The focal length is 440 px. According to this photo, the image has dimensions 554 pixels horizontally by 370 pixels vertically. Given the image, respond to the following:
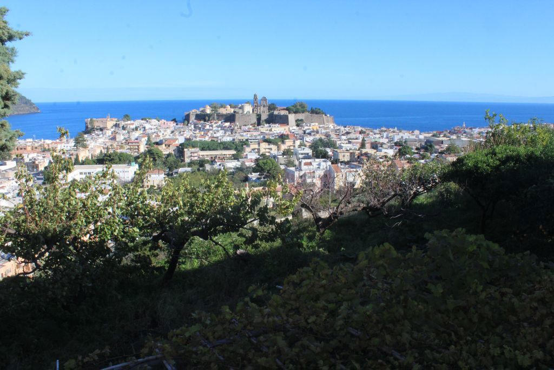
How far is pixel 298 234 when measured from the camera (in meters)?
4.79

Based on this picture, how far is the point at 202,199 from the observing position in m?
4.48

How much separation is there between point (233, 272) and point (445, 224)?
3376 mm

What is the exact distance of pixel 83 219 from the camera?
159 inches

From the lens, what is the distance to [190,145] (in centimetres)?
4394

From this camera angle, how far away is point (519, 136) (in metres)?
7.93

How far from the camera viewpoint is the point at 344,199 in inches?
262

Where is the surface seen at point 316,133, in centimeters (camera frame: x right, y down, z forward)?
(508, -666, 5744)

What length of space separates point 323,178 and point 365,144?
3260cm

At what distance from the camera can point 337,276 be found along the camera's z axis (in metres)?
2.17

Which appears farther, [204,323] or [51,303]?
[51,303]

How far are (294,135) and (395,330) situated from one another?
5227cm

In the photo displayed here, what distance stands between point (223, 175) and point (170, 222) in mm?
721

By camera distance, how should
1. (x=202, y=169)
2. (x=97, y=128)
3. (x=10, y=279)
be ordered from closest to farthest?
(x=10, y=279), (x=202, y=169), (x=97, y=128)

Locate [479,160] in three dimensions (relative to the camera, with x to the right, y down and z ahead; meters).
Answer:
(2.65, -0.32, 5.80)

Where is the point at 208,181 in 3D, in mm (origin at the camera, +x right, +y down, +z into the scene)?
(-726, -40, 4664)

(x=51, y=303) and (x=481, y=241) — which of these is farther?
(x=51, y=303)

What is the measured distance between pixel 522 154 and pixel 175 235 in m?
4.48

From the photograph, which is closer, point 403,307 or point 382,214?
point 403,307

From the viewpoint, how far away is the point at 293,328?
1.85 meters

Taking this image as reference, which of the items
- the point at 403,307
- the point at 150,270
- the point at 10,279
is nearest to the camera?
the point at 403,307

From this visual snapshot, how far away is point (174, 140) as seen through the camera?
4916cm

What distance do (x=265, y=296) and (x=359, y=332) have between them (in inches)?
81.8
